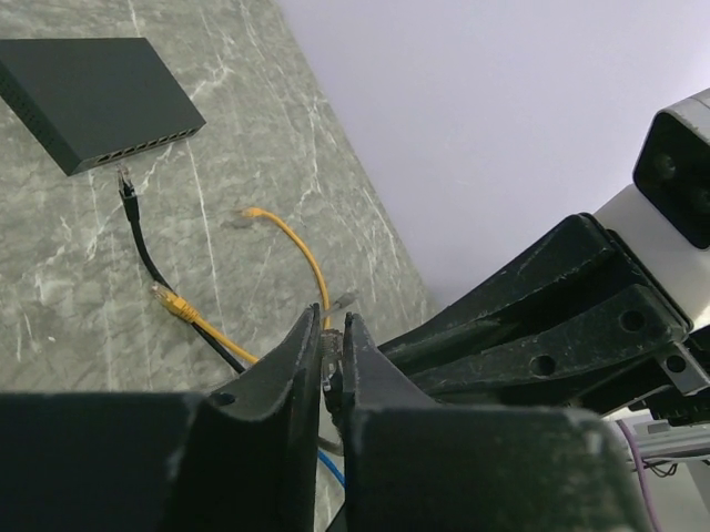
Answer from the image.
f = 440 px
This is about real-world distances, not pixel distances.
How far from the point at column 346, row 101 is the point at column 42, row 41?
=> roughly 52.9 cm
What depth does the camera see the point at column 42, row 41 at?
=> roughly 33.7 cm
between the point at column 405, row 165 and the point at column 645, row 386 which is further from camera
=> the point at column 405, row 165
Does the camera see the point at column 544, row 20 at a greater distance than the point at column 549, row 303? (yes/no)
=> yes
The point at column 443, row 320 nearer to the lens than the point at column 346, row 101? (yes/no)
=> yes
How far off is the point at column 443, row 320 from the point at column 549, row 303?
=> roughly 4.2 cm
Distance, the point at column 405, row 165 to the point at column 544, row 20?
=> roughly 29.7 cm
